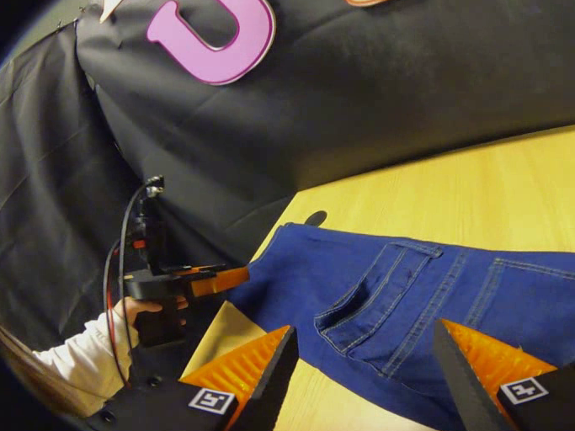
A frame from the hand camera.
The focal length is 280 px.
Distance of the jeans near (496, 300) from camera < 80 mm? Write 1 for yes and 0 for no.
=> 0
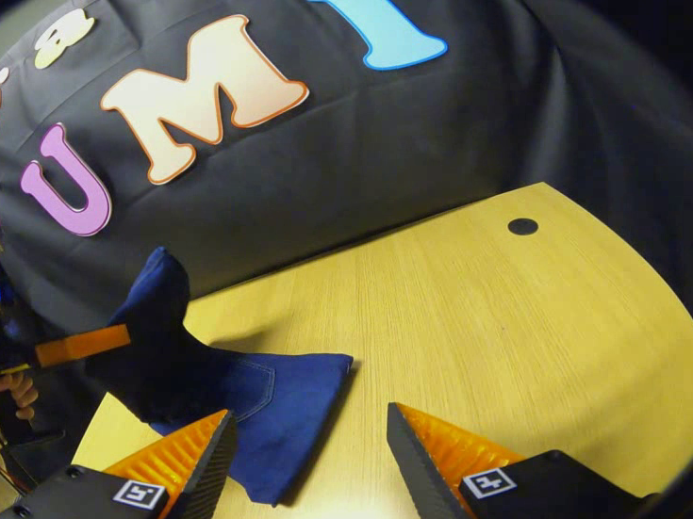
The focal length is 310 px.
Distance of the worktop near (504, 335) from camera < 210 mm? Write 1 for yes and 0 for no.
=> 0
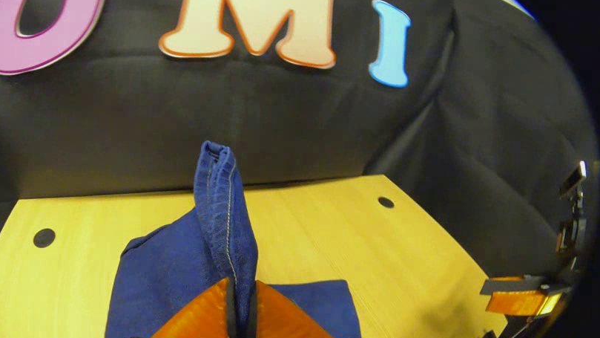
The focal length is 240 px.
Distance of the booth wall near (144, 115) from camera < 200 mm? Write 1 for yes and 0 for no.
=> 0
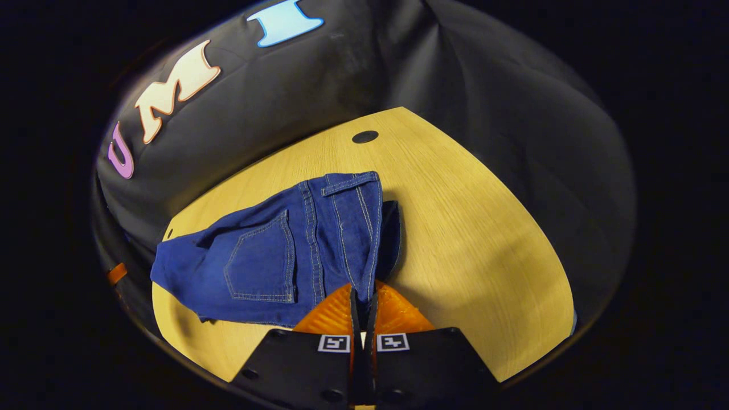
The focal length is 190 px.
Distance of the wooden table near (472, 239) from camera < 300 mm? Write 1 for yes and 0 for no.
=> 1
